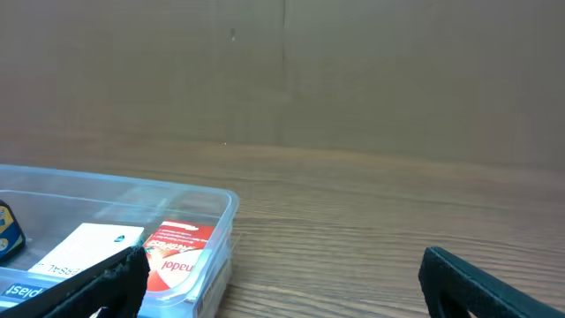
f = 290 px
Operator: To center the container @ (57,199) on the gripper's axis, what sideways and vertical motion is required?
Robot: Left 26.5 cm, down 11.3 cm.
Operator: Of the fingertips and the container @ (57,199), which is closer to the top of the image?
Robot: The container @ (57,199).
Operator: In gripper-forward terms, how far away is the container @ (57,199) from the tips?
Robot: 21.2 cm.
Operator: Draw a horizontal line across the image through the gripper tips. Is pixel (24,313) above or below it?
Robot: Below.
